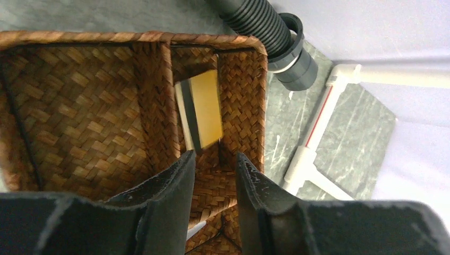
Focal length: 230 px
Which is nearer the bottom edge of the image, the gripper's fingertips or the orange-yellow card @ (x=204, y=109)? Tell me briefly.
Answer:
The gripper's fingertips are closer to the bottom edge than the orange-yellow card @ (x=204, y=109).
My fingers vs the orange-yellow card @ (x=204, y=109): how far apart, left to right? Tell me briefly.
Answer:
Just about 0.017 m to the left.
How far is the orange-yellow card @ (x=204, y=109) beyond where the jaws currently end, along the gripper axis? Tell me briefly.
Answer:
Roughly 0.098 m ahead of the tips.
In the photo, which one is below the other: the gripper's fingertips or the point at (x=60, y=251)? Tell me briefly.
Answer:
In the photo, the point at (x=60, y=251) is below the gripper's fingertips.
